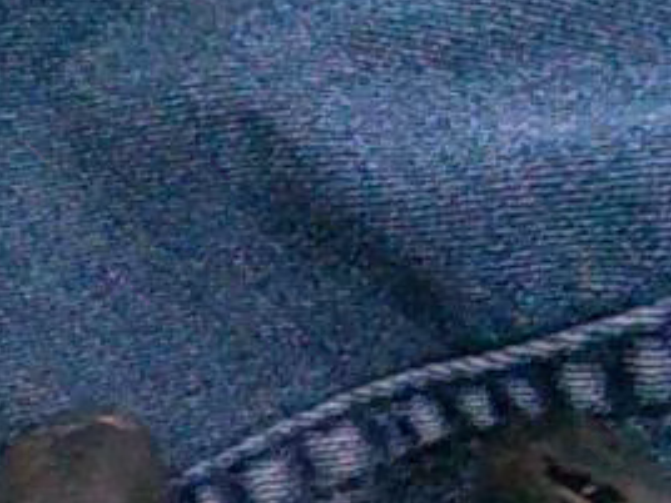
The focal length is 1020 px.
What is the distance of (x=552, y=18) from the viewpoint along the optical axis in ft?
0.34

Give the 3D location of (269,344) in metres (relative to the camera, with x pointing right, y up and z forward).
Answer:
(-0.007, -0.010, 0.105)

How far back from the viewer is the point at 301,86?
10.4 centimetres

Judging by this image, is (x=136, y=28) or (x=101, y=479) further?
(x=136, y=28)

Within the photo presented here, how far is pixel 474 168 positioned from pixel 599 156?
0.037ft

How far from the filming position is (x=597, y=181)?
9.8 cm

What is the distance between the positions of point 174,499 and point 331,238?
32 mm

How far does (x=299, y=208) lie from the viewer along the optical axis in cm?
10.3

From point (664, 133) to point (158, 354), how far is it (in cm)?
5.4

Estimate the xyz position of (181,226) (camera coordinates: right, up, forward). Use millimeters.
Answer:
(-16, 3, 107)

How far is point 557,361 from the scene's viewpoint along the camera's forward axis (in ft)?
0.32

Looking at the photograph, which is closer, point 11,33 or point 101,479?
point 101,479

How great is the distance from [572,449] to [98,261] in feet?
0.17

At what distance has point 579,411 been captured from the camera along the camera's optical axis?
0.10 meters

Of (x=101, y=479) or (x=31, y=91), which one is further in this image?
(x=31, y=91)

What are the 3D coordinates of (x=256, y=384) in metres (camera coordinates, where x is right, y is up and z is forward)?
(-0.008, -0.014, 0.105)

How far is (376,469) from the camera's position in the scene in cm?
10.4

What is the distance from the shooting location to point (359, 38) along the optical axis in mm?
105

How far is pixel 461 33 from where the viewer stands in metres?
0.10
